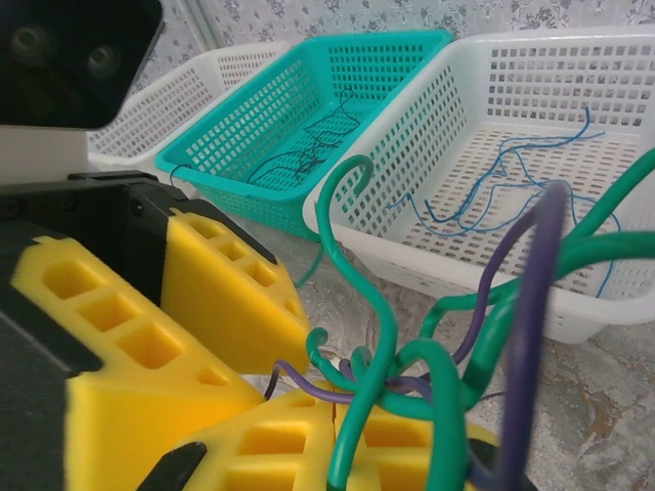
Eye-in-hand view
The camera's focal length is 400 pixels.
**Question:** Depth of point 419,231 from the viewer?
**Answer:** 42.5 cm

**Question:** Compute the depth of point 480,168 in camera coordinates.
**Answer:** 46.2 cm

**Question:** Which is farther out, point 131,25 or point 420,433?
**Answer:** point 131,25

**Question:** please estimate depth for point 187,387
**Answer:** 7.9 cm

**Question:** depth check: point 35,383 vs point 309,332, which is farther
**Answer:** point 309,332

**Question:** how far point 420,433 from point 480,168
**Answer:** 44.1 cm

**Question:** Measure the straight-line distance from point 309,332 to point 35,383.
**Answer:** 6.7 cm

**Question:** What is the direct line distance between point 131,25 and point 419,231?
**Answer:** 35.6 cm

